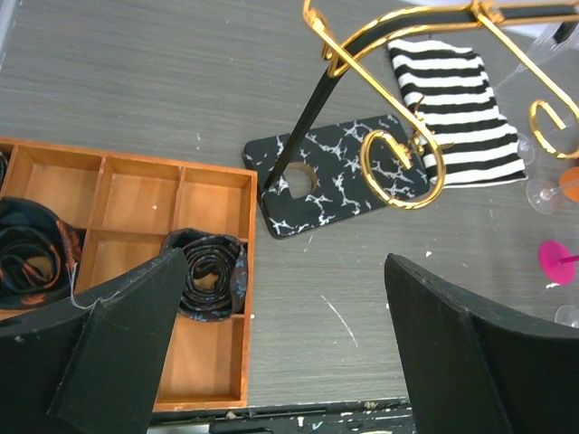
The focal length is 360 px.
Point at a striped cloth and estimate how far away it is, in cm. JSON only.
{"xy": [443, 72], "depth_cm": 64.6}
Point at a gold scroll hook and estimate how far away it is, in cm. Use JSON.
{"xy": [487, 14], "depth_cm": 26.2}
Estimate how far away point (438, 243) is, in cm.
53.4
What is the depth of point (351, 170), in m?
0.507
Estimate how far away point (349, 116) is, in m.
0.562
